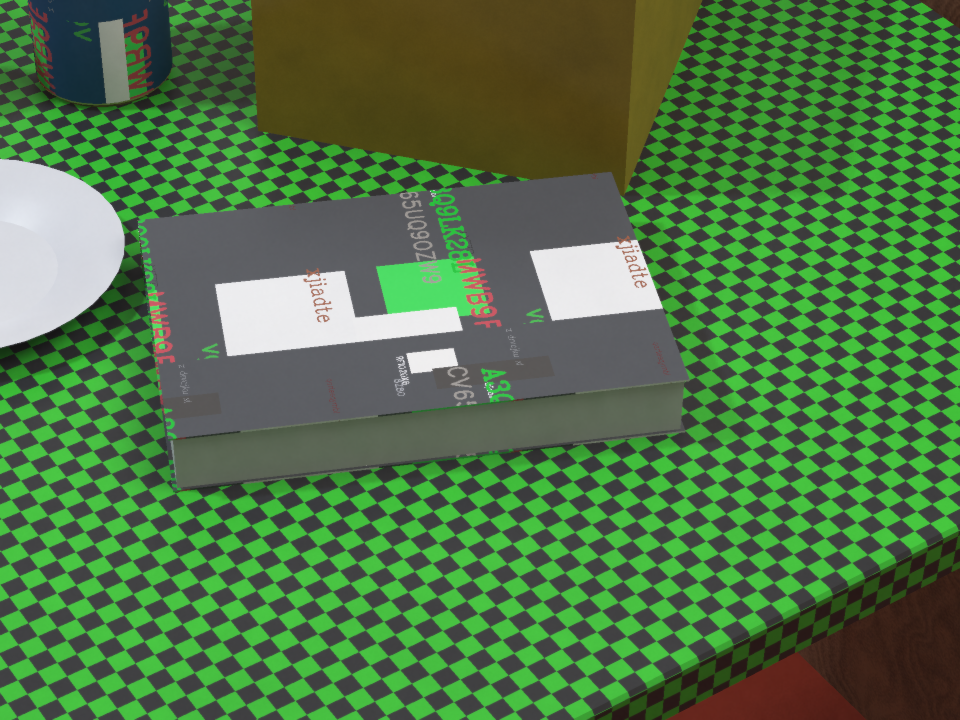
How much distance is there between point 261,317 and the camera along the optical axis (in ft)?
3.930

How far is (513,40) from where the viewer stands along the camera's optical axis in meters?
1.285

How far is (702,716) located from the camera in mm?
2132

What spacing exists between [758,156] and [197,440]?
37.5 cm

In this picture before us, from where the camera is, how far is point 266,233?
1247 mm

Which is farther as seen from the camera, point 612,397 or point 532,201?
point 532,201

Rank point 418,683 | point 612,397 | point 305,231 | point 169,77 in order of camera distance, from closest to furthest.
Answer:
1. point 418,683
2. point 612,397
3. point 305,231
4. point 169,77

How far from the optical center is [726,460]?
46.26 inches

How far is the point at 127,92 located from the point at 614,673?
1.558ft

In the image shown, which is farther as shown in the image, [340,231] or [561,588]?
[340,231]

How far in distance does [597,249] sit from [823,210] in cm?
14.6

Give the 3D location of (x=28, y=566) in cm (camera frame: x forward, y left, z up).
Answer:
(111.8, 19.6, -9.0)

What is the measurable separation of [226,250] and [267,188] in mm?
100

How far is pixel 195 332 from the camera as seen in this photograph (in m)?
1.189

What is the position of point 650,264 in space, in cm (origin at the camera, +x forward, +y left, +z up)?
(128.4, -8.5, 4.8)

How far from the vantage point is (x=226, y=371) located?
1.168 m

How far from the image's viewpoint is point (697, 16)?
57.34 inches
